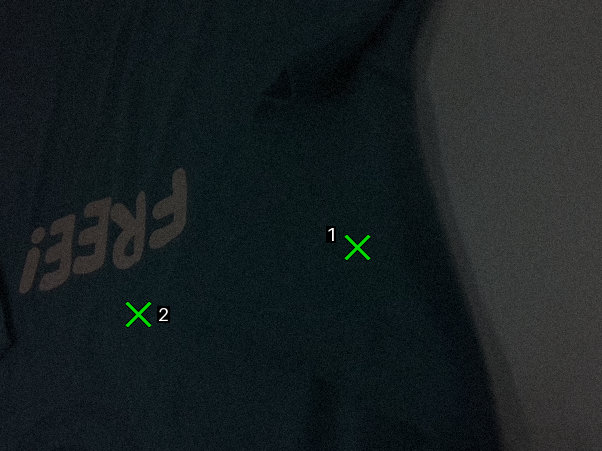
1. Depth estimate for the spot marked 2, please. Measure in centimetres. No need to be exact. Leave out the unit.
35
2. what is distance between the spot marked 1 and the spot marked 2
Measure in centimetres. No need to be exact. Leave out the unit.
16
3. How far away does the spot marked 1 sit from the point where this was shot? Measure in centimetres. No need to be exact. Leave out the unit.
26
